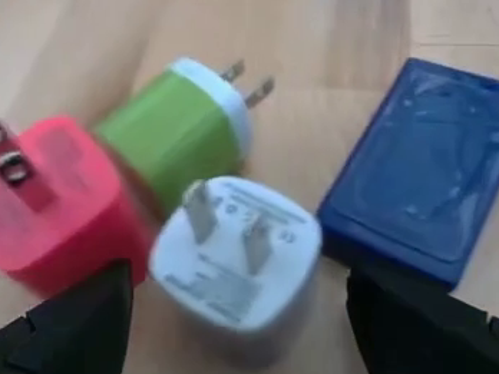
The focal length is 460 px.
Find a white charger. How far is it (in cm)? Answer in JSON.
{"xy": [237, 270], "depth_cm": 9.5}
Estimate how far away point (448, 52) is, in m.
0.146
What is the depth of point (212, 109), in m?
0.119
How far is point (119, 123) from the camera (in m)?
0.121
